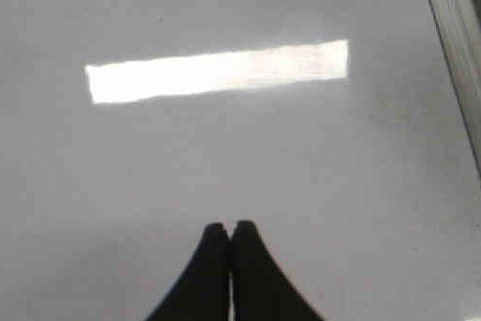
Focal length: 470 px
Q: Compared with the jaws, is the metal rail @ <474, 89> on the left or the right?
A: Right
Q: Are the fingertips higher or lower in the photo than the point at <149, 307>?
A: Higher
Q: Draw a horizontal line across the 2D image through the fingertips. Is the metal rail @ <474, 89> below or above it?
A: Above
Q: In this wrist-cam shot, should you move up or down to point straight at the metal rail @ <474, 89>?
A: Up
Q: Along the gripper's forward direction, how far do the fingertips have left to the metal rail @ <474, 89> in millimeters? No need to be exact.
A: Approx. 102 mm
